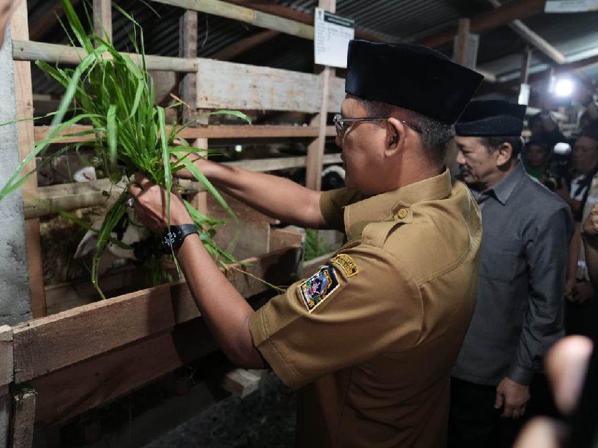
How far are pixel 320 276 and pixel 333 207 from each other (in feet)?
2.63

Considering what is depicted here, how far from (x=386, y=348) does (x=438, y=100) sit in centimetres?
78

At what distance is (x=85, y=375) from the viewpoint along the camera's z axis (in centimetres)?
137

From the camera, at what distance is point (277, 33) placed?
336cm

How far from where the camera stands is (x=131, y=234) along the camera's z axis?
5.70 feet

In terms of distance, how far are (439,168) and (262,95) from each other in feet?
4.35

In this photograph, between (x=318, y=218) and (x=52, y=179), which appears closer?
(x=318, y=218)

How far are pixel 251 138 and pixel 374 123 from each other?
1379 millimetres

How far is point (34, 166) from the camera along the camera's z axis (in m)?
1.70

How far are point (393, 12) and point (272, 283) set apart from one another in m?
3.19

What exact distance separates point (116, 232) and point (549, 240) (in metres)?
2.02

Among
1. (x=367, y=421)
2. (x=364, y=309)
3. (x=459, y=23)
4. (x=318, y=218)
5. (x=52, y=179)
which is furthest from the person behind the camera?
(x=459, y=23)

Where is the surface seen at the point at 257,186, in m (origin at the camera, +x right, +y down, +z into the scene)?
(-0.19, -0.17, 1.95)

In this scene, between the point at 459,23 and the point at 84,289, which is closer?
the point at 84,289

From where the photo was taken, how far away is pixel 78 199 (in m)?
1.85

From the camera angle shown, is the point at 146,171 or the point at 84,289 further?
the point at 84,289

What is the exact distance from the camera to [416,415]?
1453 millimetres

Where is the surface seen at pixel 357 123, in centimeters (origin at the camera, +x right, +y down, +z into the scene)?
(19, -33, 143)

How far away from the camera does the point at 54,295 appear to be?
6.36 ft

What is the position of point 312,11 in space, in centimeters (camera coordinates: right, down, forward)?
(10, -160, 327)

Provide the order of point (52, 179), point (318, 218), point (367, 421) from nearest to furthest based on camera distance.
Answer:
1. point (367, 421)
2. point (318, 218)
3. point (52, 179)

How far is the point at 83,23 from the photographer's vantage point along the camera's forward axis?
111 inches

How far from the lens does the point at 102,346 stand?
4.28ft
